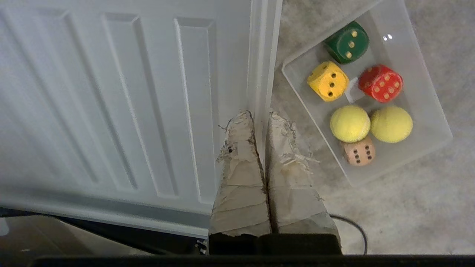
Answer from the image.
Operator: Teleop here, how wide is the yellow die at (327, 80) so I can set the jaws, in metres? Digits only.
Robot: 0.060
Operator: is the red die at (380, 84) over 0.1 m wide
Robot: no
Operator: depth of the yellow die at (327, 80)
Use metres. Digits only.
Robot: 0.370
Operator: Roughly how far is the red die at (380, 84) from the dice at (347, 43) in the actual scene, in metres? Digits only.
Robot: 0.091
